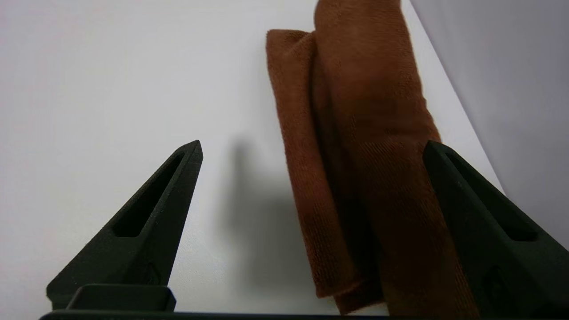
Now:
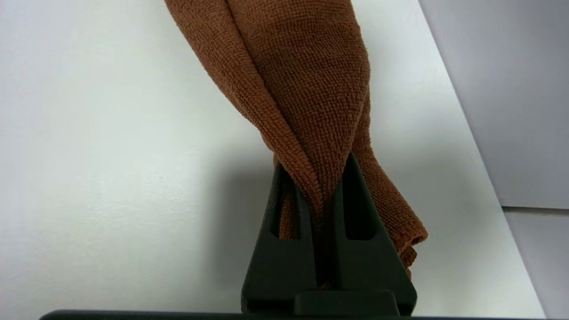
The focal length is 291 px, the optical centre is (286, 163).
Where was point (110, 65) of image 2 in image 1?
[185, 120]
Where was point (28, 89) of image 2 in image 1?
[124, 137]
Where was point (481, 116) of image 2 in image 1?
[512, 174]
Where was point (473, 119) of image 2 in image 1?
[504, 177]
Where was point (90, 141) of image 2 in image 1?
hidden
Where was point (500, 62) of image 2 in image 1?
[525, 125]
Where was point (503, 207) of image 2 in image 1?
hidden
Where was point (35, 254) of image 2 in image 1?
hidden
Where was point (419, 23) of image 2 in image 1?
[446, 89]
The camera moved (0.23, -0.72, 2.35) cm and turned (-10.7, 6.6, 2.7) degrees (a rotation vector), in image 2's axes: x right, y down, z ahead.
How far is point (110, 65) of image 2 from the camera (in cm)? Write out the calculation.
Same point in image 1: (185, 120)
Lens distortion: small
Corrected for the turn = (185, 120) rotated by (10.7, -6.6, -2.7) degrees = (136, 65)
Parallax in x = 136 − 110 = 26 px
Pixels from centre = 136 − 286 = -150 px
Depth = (focal length × move right − pixels from centre × move ahead) ÷ parallax = (291 × 0.23 − (-150) × 2.35) ÷ 26 = (66.93 − (-352.5)) ÷ 26 = 419.43 ÷ 26 = 16.1 cm
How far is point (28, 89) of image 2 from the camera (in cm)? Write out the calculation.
Same point in image 1: (124, 137)
Lens distortion: small
Corrected for the turn = (124, 137) rotated by (10.7, -6.6, -2.7) degrees = (68, 86)
Parallax in x = 68 − 28 = 40 px
Pixels from centre = 68 − 286 = -218 px
Depth = (focal length × move right − pixels from centre × move ahead) ÷ parallax = (291 × 0.23 − (-218) × 2.35) ÷ 40 = (66.93 − (-512.3)) ÷ 40 = 579.23 ÷ 40 = 14.5 cm
